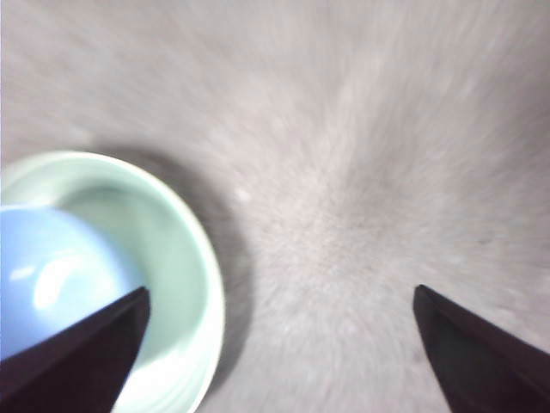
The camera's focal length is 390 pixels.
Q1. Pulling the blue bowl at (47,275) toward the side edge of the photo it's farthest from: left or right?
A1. right

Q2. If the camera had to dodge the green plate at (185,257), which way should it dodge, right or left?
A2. right

